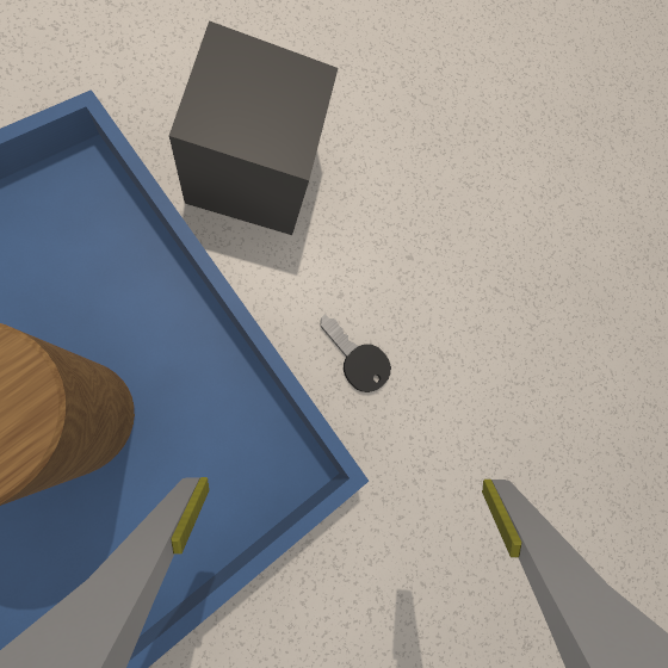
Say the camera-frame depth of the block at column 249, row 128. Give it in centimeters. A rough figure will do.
18

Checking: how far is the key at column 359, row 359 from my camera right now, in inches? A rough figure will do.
9

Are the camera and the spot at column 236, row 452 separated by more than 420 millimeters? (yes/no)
no

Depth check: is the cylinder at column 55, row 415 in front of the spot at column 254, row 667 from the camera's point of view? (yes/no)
yes

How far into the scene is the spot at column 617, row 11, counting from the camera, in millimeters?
320

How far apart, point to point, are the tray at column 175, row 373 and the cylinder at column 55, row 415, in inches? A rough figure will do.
4

